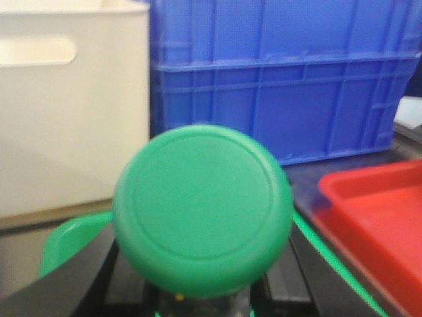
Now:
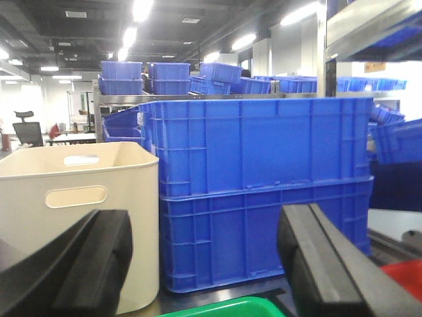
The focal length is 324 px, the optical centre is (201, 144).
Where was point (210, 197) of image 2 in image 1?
[216, 69]
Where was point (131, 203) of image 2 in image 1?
[109, 69]
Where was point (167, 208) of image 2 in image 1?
[160, 80]
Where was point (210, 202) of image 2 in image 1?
[215, 75]
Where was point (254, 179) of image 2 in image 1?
[275, 48]
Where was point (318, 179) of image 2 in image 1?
[355, 52]
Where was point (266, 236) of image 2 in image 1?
[280, 121]
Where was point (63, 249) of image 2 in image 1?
on the gripper
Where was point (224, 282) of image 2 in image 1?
hidden
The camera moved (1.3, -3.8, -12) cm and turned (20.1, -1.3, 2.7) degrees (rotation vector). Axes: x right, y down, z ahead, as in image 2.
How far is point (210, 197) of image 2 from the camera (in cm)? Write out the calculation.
In image 1: (216, 69)
Lens distortion: small
Corrected for the turn = (216, 69) rotated by (-20.1, 1.3, -2.7) degrees = (222, 183)
Shift in y = 183 - 197 = -14 px
Pixels from centre = 183 - 144 = 39 px
Depth = (focal length * move down - pixels from centre * move ahead) / shift = (324 * (-3.8) - 39 * (-12)) / (-14) = (-1231.2 - (-468)) / (-14) = -763.2 / (-14) = 54.5 cm
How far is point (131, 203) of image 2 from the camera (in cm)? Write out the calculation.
In image 1: (109, 69)
Lens distortion: small
Corrected for the turn = (109, 69) rotated by (-20.1, 1.3, -2.7) degrees = (118, 188)
Shift in y = 188 - 203 = -15 px
Pixels from centre = 188 - 144 = 44 px
Depth = (focal length * move down - pixels from centre * move ahead) / shift = (324 * (-3.8) - 44 * (-12)) / (-15) = (-1231.2 - (-528)) / (-15) = -703.2 / (-15) = 46.9 cm
